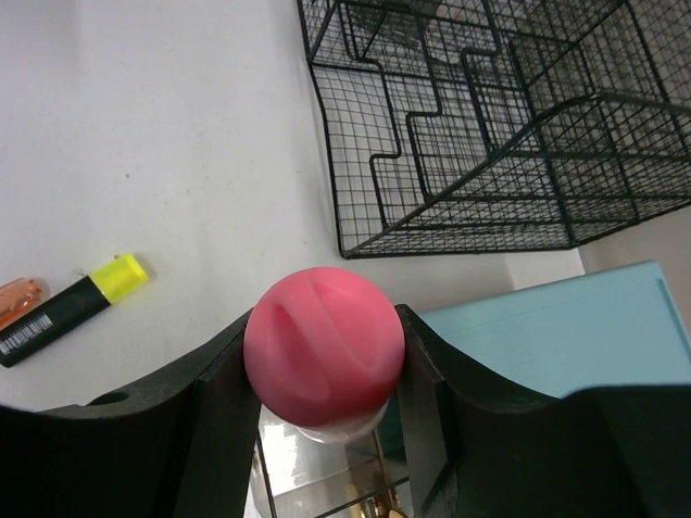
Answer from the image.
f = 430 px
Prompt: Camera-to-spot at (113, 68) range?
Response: 37.4 cm.

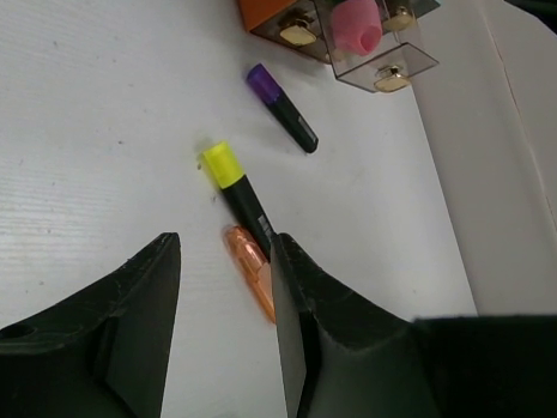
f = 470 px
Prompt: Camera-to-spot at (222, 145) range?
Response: 36.1 cm.

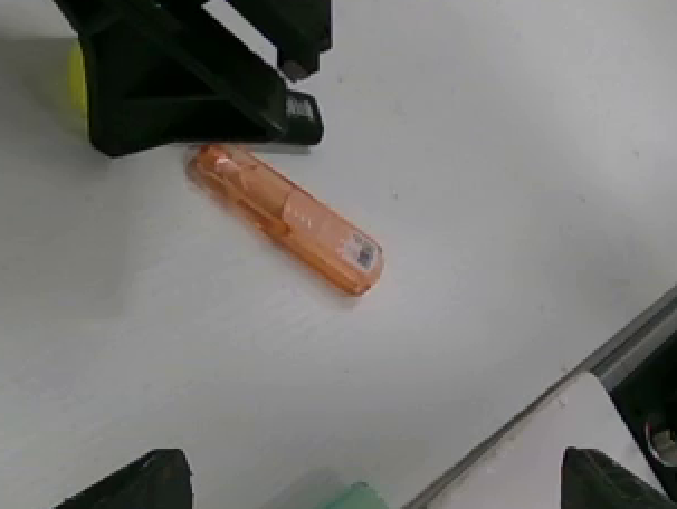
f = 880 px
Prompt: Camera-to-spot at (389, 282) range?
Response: 37.8 cm.

